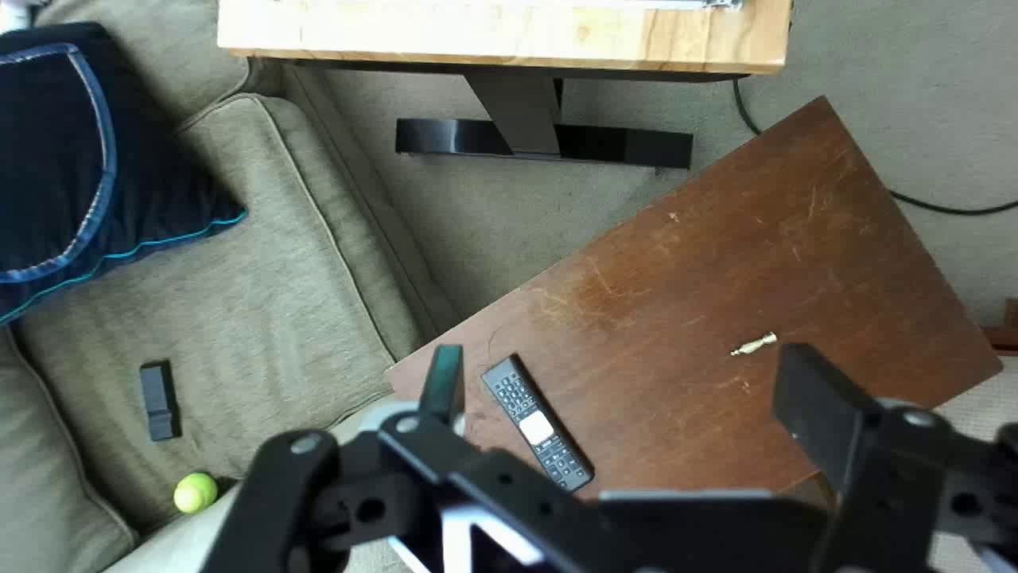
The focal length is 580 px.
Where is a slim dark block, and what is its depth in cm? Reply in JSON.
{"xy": [159, 400], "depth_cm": 95.0}
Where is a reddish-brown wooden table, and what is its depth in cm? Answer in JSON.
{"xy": [677, 279], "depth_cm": 73.5}
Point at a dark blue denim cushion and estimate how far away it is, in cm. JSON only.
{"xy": [48, 175], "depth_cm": 77.2}
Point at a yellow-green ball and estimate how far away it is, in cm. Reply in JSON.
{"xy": [195, 493], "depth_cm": 93.1}
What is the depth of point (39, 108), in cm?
78.2
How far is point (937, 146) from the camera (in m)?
1.179
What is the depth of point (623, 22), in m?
0.514
